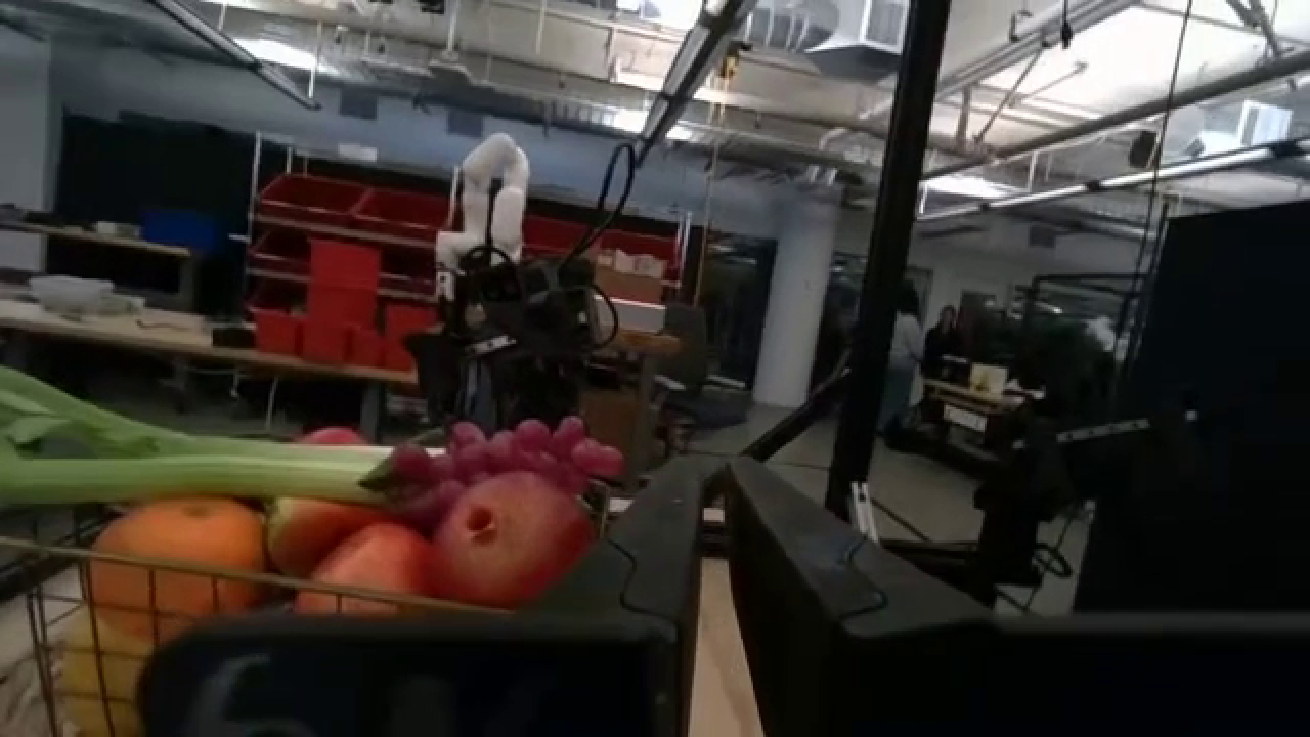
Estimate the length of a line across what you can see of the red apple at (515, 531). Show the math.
Physical span ~ 6.8 cm
Edges: (449, 598), (558, 489)
Span in pixels = sqrt((558 - 449)**2 + (598 - 489)**2) = 154 px
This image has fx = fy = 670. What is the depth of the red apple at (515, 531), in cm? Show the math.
Depth = focal length * physical span / span in pixels = 670 * 6.8 / 154 = 29.6 cm
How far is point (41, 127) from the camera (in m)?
4.01
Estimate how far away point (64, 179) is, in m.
3.92
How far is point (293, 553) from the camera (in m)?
0.34
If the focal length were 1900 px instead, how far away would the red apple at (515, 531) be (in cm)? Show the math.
Depth = focal length * physical span / span in pixels = 1900 * 6.8 / 154 = 83.9 cm
